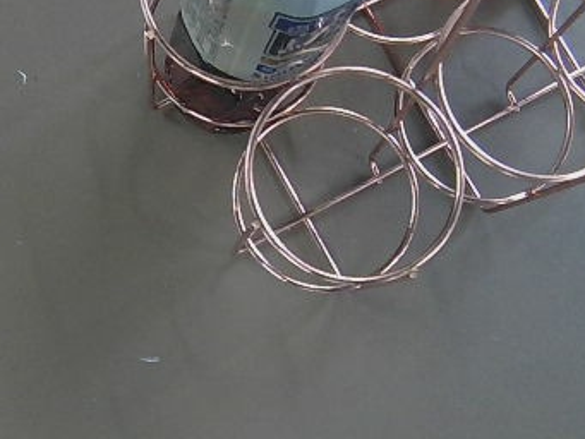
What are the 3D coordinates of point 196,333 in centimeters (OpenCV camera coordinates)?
(-4.9, 5.9, 40.7)

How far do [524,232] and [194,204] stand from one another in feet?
0.584

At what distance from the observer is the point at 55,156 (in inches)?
16.06

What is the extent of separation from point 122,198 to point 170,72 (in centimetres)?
7.6

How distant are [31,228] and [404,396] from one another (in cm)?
21.1

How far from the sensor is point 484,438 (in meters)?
0.423

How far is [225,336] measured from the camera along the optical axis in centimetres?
40.9

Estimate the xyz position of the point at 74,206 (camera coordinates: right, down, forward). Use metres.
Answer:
(-0.113, -0.007, 0.406)

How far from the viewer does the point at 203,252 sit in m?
0.414

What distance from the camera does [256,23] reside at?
0.263 metres

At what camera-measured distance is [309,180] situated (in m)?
0.428

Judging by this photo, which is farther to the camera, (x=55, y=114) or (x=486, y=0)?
(x=486, y=0)

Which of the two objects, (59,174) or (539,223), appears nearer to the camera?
(59,174)

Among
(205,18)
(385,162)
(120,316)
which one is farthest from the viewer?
(385,162)

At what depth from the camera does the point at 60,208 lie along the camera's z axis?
0.404 m

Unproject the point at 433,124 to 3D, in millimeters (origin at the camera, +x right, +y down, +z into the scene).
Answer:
(76, -52, 441)

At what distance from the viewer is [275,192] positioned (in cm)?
42.4

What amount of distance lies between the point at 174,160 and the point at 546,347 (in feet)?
0.723

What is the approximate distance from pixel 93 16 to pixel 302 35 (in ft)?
0.638

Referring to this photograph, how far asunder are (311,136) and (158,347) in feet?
0.452

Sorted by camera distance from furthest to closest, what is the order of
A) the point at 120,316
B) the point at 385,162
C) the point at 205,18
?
the point at 385,162 → the point at 120,316 → the point at 205,18

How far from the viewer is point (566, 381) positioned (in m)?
0.435

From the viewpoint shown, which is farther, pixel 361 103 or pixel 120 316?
pixel 361 103
